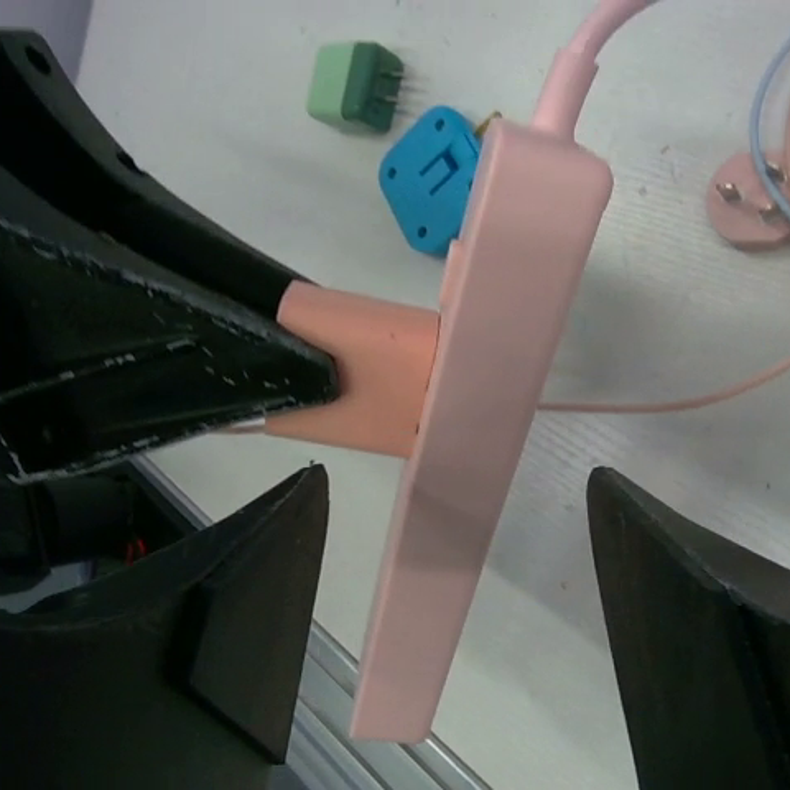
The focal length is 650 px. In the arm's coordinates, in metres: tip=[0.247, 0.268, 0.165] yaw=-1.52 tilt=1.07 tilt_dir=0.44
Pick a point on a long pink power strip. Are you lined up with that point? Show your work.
Long pink power strip: at (440, 387)
Where the gripper would land if lowered vertically: (496, 480)
Gap right in the picture ~ -0.005 m
Gap up in the picture ~ 0.022 m
Picture right, in the arm's axes = (cos(yaw), sin(yaw)) = (cos(-1.52), sin(-1.52)) = (0.051, -0.999)
Picture up, in the arm's axes = (-sin(yaw), cos(yaw)) = (0.999, 0.051)
Move = gap right * picture right + gap up * picture up = -0.005 * (0.051, -0.999) + 0.022 * (0.999, 0.051) = (0.022, 0.006) m
New position = tip + move = (0.247, 0.268) + (0.022, 0.006) = (0.269, 0.274) m
Length of the move = sqrt(0.022**2 + 0.006**2) = 0.023 m
Lined up (within 0.02 m)? 0.023 >= 0.02, so no
